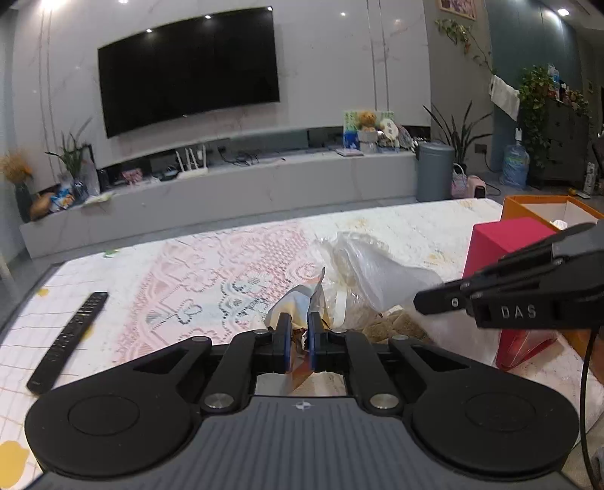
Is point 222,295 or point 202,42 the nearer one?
point 222,295
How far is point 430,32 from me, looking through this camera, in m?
1.44
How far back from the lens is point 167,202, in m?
1.56
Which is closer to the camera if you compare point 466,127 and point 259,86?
point 259,86
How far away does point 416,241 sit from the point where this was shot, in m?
0.46
